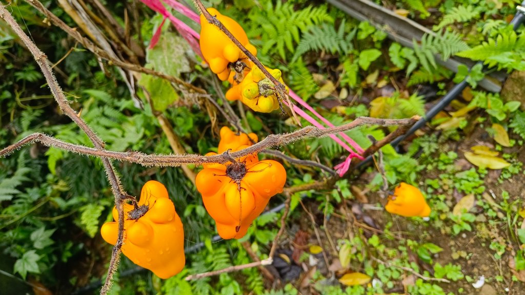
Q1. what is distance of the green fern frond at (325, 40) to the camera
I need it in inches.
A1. about 24.0 inches

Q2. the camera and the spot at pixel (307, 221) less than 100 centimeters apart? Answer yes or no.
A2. yes

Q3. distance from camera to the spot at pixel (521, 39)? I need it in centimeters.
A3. about 51.8 centimeters

